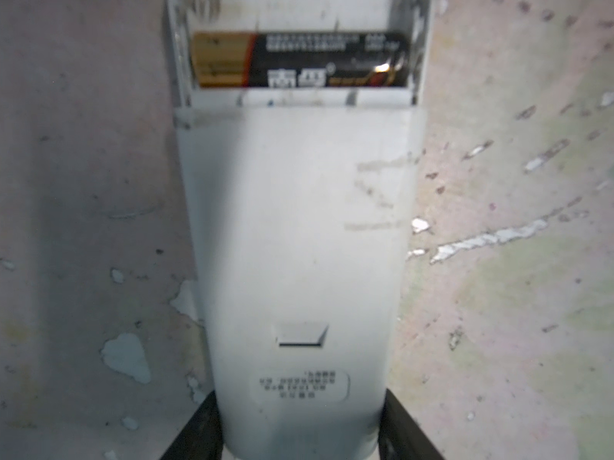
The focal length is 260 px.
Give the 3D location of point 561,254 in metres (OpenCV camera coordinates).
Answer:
(0.077, 0.007, 0.081)

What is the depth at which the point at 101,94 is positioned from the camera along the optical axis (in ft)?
0.225

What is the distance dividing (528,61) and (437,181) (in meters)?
0.031

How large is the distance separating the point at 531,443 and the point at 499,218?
0.094 metres

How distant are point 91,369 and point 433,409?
0.436 ft

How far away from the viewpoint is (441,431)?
0.100m

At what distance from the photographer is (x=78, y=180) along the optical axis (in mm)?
74

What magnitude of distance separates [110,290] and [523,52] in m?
0.132

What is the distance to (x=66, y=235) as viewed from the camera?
0.078 meters

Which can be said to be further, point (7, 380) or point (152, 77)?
point (7, 380)

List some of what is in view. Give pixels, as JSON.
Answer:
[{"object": "white remote control", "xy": [299, 238]}]

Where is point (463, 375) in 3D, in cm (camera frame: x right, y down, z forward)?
(5.7, 5.0, 9.2)

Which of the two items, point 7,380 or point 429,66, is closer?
point 429,66

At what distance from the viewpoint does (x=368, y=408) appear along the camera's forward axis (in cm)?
7.6

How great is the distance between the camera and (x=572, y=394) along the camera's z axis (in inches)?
3.73

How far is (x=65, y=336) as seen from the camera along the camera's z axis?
8.8cm

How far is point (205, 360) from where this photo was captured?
91mm
